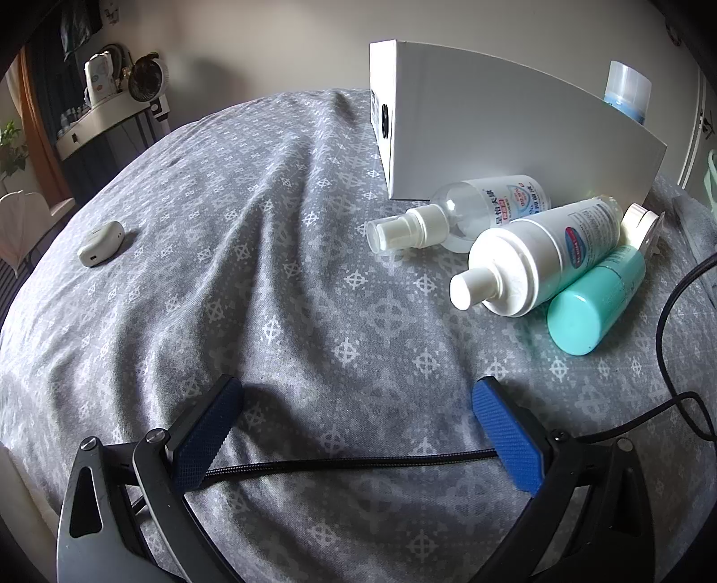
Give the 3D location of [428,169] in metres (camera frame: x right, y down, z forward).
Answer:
(0.068, -0.117, 0.230)

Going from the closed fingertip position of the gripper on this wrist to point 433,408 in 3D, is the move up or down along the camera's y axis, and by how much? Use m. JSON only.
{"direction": "down", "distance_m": 0.028}

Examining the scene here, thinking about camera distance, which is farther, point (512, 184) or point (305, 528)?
point (512, 184)

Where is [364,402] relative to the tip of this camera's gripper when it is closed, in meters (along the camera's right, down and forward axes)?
(0.006, 0.025, 0.016)

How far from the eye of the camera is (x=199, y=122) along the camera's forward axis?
0.575m

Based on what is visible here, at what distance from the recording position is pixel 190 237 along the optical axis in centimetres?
22.8

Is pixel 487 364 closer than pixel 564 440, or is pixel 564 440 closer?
pixel 564 440

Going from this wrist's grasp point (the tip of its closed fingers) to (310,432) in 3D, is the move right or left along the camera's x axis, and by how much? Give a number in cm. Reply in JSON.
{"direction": "left", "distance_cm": 2.4}

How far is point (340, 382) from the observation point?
0.154m

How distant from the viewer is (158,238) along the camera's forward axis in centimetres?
23.3

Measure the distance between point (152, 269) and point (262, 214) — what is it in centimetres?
11.7

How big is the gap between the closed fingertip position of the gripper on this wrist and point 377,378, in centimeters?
3.1

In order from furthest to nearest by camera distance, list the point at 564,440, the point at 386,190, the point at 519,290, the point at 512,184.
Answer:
the point at 386,190, the point at 512,184, the point at 519,290, the point at 564,440

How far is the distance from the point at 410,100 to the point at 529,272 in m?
0.162

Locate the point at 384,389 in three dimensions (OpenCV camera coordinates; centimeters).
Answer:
(1.7, 5.4, 15.0)

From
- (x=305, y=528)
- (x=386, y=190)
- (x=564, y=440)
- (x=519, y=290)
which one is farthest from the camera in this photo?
(x=386, y=190)

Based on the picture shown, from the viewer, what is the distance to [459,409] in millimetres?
138

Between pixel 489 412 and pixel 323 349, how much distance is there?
10.3 centimetres

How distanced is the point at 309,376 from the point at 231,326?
0.204ft

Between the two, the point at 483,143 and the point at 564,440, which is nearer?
the point at 564,440

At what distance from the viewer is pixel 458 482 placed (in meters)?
0.112

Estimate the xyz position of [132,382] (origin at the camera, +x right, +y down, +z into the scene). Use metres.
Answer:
(-0.154, 0.060, 0.137)

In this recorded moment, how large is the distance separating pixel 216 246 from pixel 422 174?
199 millimetres

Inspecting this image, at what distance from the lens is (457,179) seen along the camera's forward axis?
0.235 metres

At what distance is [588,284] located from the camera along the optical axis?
0.126m

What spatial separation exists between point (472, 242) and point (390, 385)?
0.405 feet

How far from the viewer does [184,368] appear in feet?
0.473
